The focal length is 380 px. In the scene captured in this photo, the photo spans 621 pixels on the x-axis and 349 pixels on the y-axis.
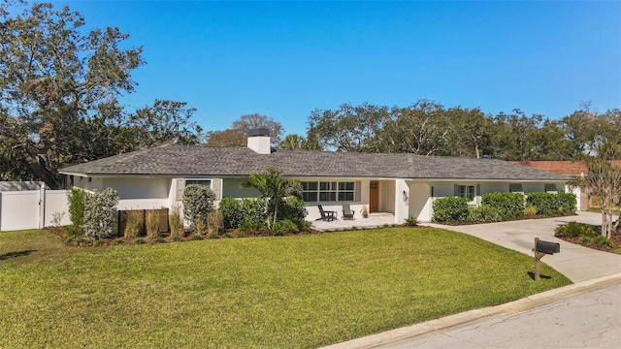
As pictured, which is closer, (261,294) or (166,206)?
(261,294)

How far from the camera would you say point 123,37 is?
2506cm

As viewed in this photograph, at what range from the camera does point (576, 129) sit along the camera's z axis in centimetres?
5012

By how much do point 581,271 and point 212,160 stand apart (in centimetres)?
1533

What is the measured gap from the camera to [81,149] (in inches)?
932

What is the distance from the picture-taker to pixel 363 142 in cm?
4988

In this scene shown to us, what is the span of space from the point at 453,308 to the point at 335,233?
30.1ft

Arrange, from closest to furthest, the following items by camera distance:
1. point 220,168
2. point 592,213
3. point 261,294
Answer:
point 261,294 → point 220,168 → point 592,213

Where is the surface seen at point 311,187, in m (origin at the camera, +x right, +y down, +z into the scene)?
(0.08, 0.70, 20.47)

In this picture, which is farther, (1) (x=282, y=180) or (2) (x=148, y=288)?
(1) (x=282, y=180)

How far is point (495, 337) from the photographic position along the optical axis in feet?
19.8

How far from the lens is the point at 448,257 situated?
11836mm

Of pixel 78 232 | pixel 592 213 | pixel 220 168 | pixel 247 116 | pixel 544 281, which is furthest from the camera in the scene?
pixel 247 116

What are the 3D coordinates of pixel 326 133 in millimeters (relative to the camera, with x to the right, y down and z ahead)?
(2107, -5426, 50594)

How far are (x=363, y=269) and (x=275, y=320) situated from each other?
4249 mm

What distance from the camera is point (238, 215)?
1691 centimetres

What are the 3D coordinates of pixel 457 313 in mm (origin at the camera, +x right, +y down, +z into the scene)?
(2685, 2543, 7023)

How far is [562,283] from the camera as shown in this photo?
930cm

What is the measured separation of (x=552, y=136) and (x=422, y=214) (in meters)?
35.3

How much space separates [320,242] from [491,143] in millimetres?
42199

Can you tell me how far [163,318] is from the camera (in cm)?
655

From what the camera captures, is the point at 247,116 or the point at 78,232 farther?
the point at 247,116

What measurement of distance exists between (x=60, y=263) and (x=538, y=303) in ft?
38.1
